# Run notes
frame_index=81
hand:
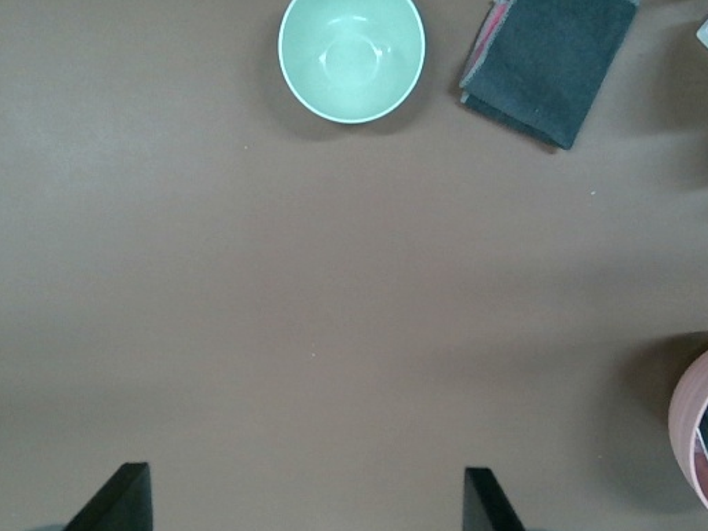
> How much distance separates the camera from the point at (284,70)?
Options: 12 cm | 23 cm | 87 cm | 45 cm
45 cm
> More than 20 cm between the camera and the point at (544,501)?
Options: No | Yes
Yes
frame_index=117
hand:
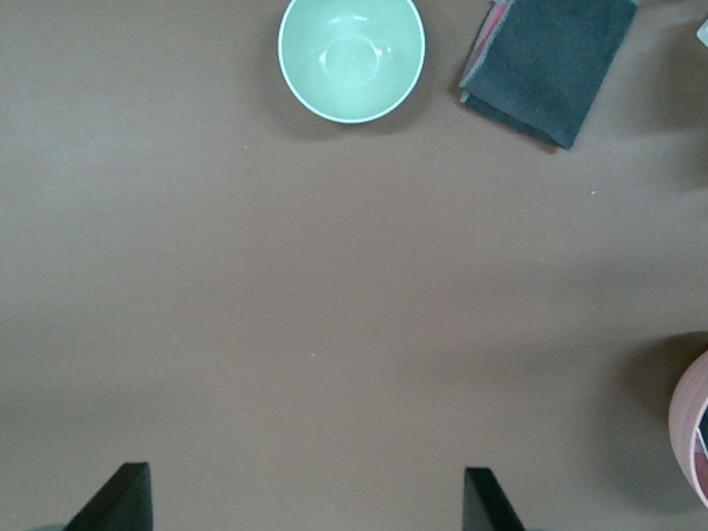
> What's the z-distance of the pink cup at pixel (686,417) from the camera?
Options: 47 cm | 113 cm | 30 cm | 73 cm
47 cm
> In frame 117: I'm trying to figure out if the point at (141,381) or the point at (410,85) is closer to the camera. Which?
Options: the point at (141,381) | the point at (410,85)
the point at (410,85)
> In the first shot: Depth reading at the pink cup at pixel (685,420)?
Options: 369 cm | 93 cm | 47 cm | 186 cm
47 cm
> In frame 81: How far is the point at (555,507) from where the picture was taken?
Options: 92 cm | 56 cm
56 cm
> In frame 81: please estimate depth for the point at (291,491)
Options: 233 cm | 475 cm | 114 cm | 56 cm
56 cm
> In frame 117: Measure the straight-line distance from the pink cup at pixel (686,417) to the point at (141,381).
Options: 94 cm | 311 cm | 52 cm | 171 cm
52 cm
